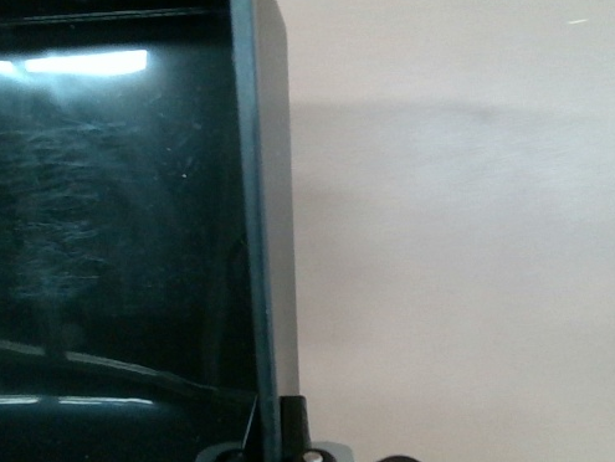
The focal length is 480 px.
The estimated depth of pixel (273,403) from the camera is 11.6 centimetres.
The range from the camera to pixel (601,431) is 32.7 centimetres.
The Euclidean distance from pixel (403,347) to pixel (80,86) measures 24.8 centimetres.
Pixel (539,340) has a depth from the camera of 32.1 centimetres.
Of pixel (403,347) and pixel (80,86), the lower depth value goes to pixel (80,86).
Along the camera's viewing axis, pixel (555,56) is 29.8 centimetres out.
The camera's distance to pixel (508,148) comes out to 30.7 centimetres.
